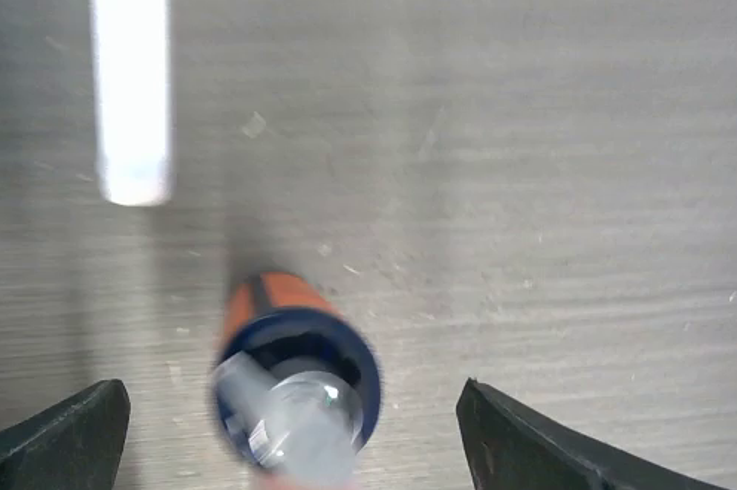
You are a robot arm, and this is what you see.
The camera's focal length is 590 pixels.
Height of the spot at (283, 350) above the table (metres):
0.130
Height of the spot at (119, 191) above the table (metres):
0.024
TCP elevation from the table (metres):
0.168
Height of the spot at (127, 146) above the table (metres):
0.021
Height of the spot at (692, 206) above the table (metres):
0.000
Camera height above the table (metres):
0.312
